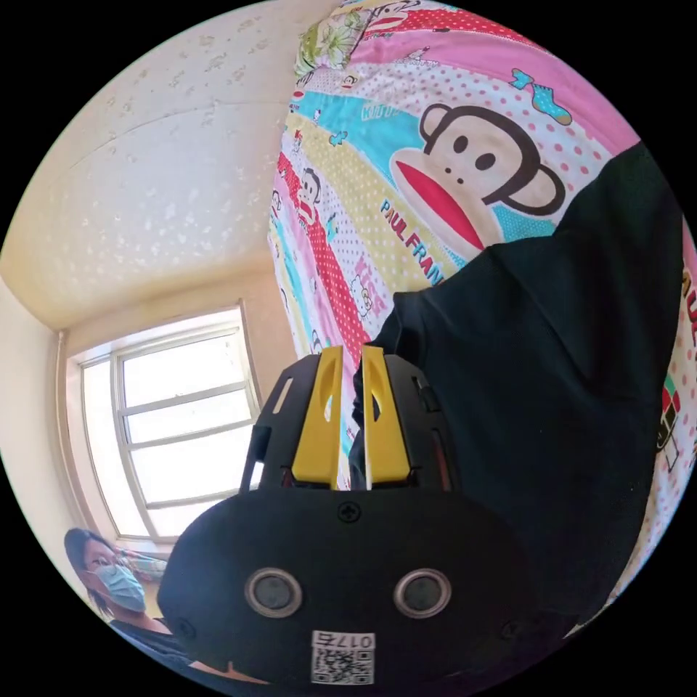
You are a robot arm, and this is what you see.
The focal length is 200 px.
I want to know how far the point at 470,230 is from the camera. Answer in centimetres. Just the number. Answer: 15.4
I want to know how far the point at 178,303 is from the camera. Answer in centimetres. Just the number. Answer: 128.1
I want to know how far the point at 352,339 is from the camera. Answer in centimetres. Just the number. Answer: 42.6
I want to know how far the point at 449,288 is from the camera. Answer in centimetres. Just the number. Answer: 17.0
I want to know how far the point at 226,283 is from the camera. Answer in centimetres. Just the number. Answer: 142.6
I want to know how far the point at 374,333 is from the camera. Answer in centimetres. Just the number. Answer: 34.4
